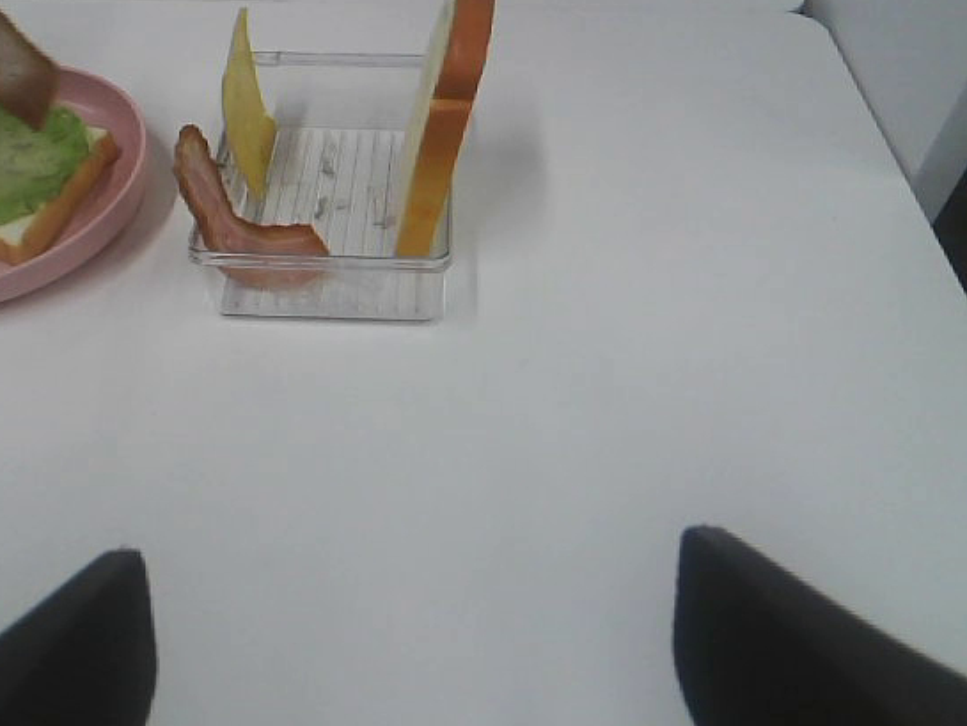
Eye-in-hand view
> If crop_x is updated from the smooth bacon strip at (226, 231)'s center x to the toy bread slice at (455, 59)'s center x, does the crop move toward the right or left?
right
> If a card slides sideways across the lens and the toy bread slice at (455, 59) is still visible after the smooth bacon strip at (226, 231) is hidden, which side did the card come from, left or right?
left
